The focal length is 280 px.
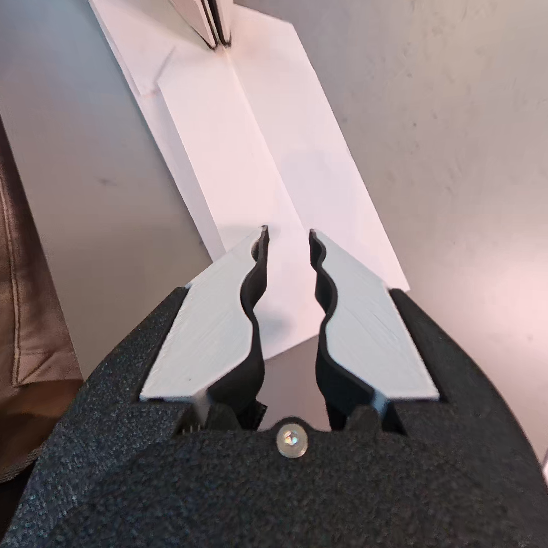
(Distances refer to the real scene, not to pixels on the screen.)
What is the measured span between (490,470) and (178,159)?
19.3cm

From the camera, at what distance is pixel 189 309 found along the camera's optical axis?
0.089 meters

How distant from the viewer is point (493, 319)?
0.573 ft

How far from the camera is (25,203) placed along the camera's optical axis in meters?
0.188

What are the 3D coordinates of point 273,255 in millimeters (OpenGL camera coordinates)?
(1, 13, -178)

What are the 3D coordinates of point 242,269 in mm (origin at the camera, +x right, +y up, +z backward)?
(-11, 2, -106)

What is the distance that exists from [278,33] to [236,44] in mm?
27

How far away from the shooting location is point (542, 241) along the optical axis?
0.558 ft

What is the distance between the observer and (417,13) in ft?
0.536

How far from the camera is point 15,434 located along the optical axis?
0.763 feet

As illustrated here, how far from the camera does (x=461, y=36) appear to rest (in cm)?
16.3

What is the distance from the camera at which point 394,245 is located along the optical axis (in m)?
0.174

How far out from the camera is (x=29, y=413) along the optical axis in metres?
0.230

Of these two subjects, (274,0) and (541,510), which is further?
(274,0)

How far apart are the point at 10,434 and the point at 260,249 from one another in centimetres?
25.5

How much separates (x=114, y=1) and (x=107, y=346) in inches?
8.37

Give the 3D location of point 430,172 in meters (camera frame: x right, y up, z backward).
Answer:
(0.102, 0.066, -0.170)

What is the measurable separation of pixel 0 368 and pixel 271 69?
24.7cm

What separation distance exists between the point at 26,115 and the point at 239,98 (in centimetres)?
13.0

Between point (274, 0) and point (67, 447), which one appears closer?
point (67, 447)
